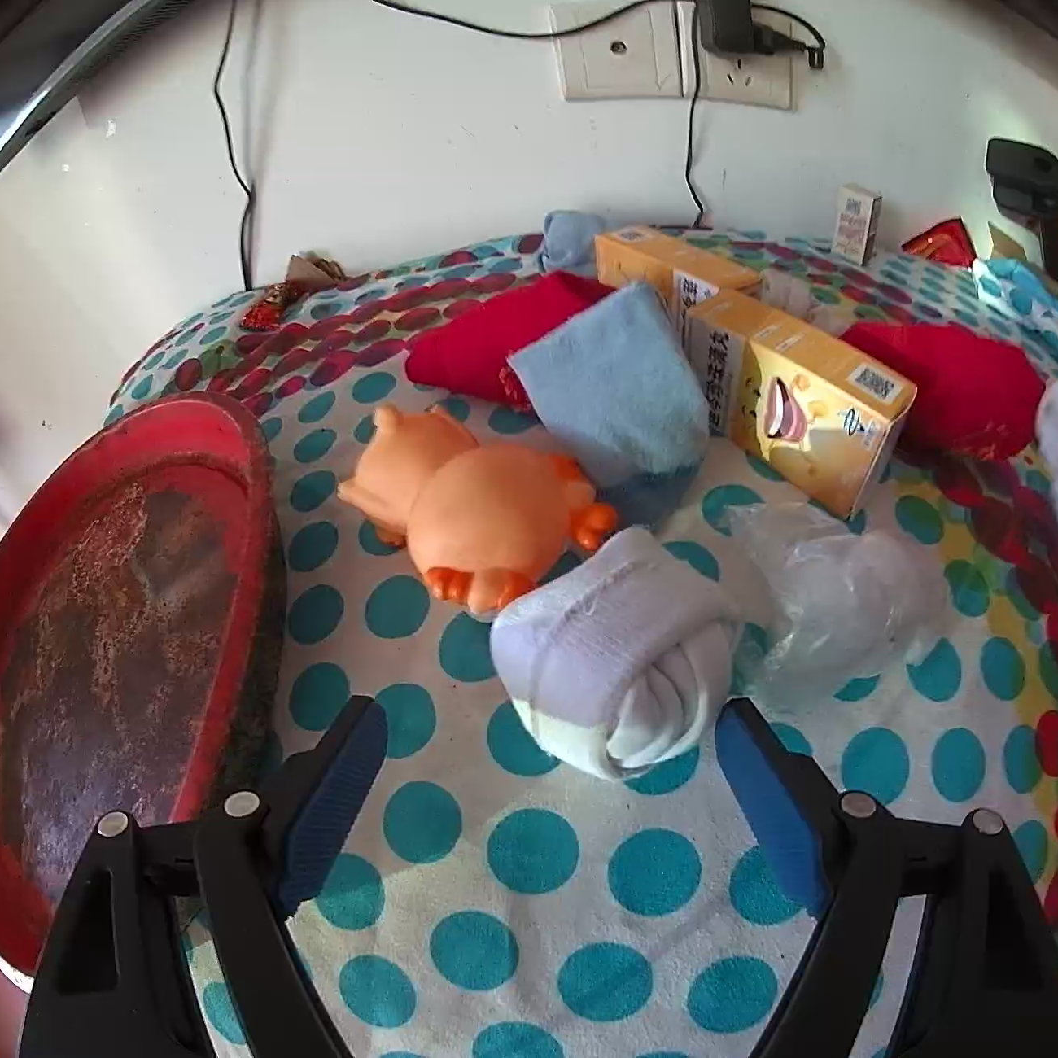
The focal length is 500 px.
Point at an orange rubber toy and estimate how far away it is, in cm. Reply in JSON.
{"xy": [475, 512], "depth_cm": 13.2}
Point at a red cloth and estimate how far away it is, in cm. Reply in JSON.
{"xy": [500, 343], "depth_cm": 19.2}
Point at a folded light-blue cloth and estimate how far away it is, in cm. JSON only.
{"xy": [614, 382], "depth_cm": 13.8}
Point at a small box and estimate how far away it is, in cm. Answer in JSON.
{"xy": [857, 221], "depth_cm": 25.6}
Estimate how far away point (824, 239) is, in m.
0.31
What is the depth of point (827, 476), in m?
0.16
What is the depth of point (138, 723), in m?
0.15
